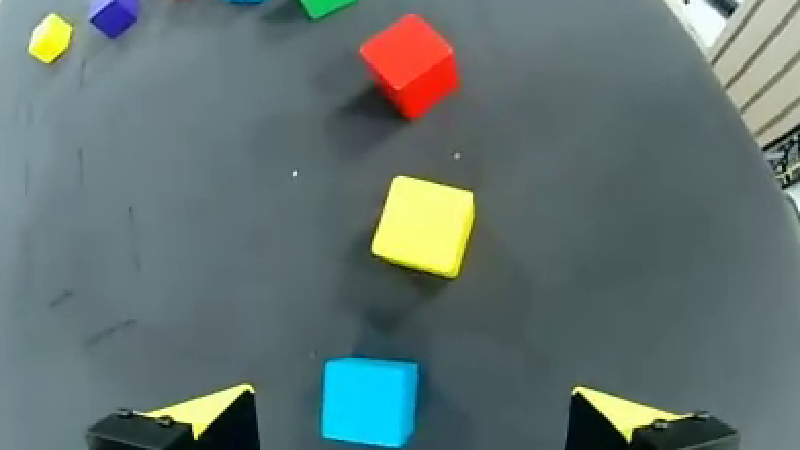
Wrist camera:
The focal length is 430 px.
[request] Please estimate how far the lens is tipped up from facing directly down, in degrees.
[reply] Around 17°.
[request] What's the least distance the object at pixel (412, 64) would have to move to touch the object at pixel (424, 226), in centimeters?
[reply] Around 3.5 cm.
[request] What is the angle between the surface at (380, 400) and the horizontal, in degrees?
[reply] Around 2°.
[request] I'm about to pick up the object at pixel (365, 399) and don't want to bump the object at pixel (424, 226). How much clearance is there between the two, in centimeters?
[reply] Around 3.3 cm.
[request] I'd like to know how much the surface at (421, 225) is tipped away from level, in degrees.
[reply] Around 0°.
